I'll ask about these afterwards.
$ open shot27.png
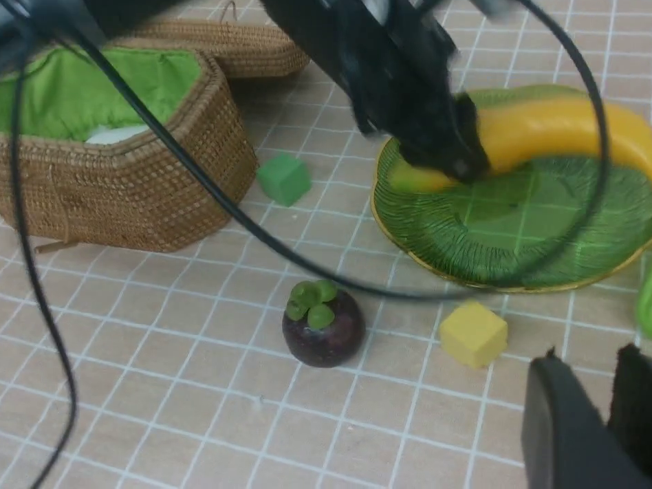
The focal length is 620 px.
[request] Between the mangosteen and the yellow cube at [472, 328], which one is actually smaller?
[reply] yellow cube
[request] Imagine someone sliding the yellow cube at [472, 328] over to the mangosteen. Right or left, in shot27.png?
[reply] left
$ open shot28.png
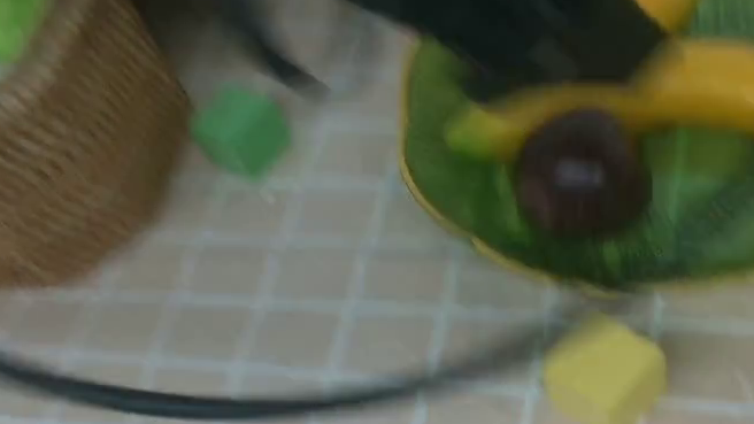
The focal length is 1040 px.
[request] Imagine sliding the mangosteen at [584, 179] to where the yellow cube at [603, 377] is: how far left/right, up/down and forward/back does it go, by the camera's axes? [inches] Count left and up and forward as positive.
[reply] [-0.1, -3.3, -1.1]
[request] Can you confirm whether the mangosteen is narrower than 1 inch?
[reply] no
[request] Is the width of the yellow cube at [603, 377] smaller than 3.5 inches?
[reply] yes
